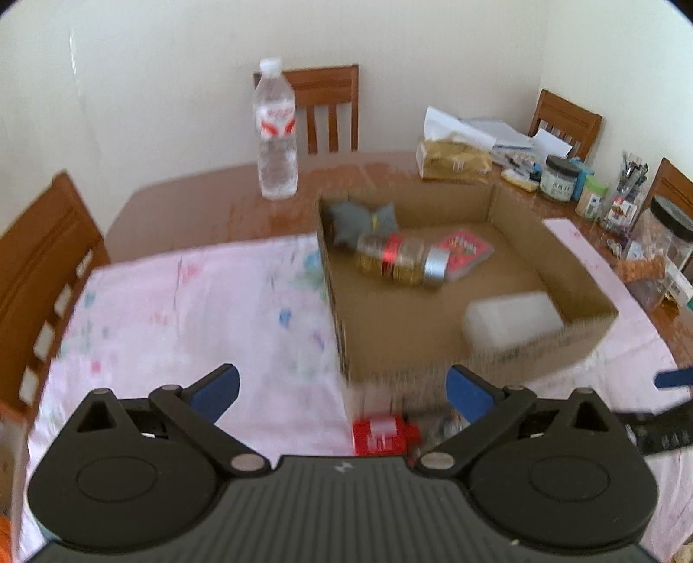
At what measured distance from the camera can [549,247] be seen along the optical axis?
0.990 feet

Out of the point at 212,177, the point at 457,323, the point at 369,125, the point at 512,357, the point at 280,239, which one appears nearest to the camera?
the point at 512,357

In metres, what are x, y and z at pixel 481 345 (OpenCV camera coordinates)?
(0.110, 0.044, 0.237)

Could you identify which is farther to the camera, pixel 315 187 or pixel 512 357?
pixel 315 187

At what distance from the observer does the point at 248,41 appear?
87.1 cm

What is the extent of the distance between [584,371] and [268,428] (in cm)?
30.9

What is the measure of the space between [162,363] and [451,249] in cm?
33.2

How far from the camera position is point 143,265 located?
1.227 ft

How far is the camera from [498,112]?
1.234 meters

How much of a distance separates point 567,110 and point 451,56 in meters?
0.556

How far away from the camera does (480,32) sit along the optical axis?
941mm

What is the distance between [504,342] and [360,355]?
0.119 meters

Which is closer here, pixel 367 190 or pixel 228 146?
pixel 367 190

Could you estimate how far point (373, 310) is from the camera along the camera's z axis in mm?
304

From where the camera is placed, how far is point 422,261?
0.990ft

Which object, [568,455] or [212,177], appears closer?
[568,455]

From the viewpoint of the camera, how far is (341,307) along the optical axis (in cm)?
30.6

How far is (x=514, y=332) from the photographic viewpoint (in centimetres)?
23.0

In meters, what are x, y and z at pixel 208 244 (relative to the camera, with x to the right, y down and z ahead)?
(-0.183, -0.064, 0.413)

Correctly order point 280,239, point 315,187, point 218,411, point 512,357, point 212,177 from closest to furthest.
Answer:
point 218,411 < point 512,357 < point 280,239 < point 315,187 < point 212,177

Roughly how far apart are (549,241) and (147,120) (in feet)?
4.442

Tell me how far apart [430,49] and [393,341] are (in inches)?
50.58

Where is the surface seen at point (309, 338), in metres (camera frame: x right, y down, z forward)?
(-0.031, 0.045, 0.299)
